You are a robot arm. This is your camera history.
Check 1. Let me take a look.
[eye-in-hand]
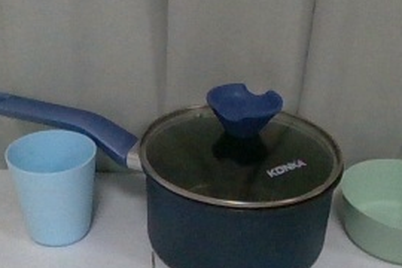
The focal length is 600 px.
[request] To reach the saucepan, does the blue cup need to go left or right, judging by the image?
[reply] right
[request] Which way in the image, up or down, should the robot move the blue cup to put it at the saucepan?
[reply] down
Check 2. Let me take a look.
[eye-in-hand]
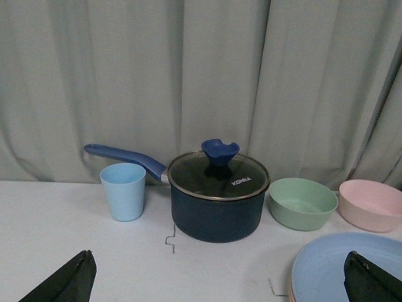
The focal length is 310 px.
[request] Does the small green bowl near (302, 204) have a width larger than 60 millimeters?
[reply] yes
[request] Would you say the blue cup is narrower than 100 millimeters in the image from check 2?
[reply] yes
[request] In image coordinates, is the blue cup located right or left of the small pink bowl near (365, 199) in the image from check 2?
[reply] left
